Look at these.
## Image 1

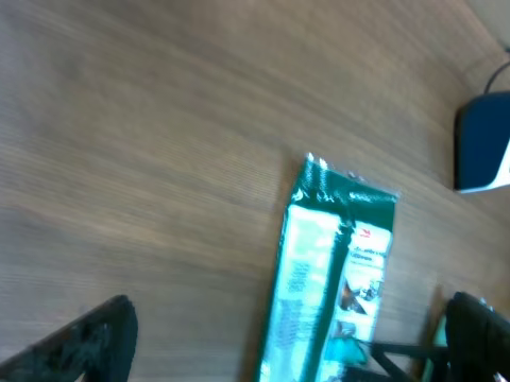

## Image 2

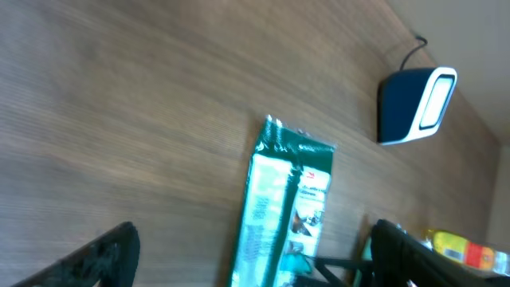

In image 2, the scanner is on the right.
